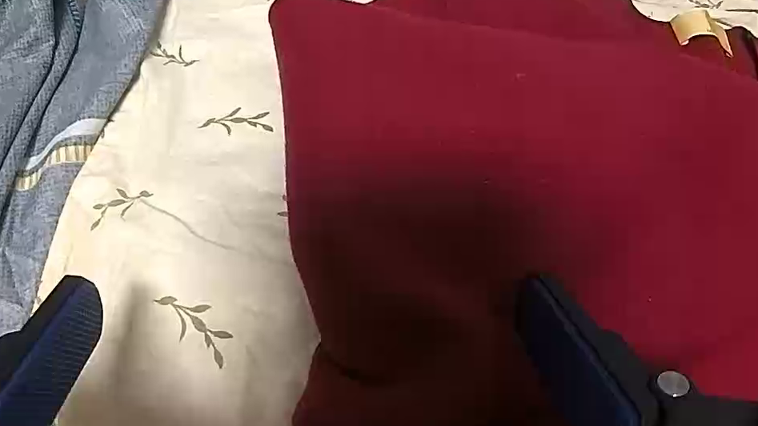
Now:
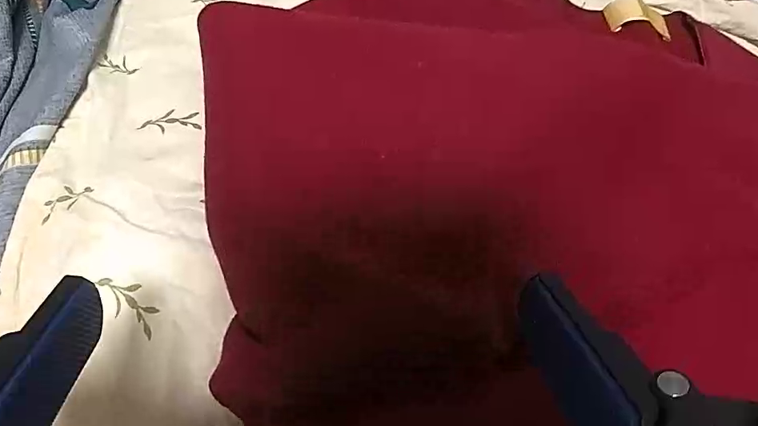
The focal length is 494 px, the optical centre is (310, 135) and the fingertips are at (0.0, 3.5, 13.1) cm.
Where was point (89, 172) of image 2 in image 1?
[144, 174]
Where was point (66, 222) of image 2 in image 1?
[118, 229]
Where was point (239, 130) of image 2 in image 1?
[327, 140]
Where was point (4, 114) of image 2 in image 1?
[44, 104]
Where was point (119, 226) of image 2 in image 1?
[182, 237]
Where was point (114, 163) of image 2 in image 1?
[172, 165]
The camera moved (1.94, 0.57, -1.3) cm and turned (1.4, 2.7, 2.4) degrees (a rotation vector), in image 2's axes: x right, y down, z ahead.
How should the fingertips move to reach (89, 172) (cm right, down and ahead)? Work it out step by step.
Same point in image 1: (144, 174)
Lens distortion: too large to triangulate
Depth ≈ 17.0 cm
Right of the camera ≈ -8.2 cm
Down from the camera ≈ 1.4 cm
Offset = (right, down, depth) - fingertips = (-8.2, 1.4, 17.0) - (0.0, 3.5, 13.1) = (-8.2, -2.1, 3.9) cm
Between the fingers? no
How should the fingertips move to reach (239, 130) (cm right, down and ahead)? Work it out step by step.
Same point in image 1: (327, 140)
Lens distortion: small
With the camera's turn undone = (327, 140) rotated by (-1.4, -2.7, -2.4) degrees = (304, 152)
Disparity in x = 304 - 239 = 65 px
Pixels from centre = 304 - 310 = -6 px
Depth = (focal length × move right - pixels from centre × move ahead) / disparity = (494 × 1.94 - (-6) × (-1.3)) / 65 = (958.36 - 7.8) / 65 = 950.56 / 65 = 14.6 cm
Right of the camera = (x - centre x) × depth / focal length = (239 - 310) × 14.6 / 494 = -2.1 cm
Down from the camera = (y - centre y) × depth / focal length = (130 - 135) × 14.6 / 494 = -0.1 cm
Offset = (right, down, depth) - fingertips = (-2.1, -0.1, 14.6) - (0.0, 3.5, 13.1) = (-2.1, -3.6, 1.5) cm
Between the fingers? no
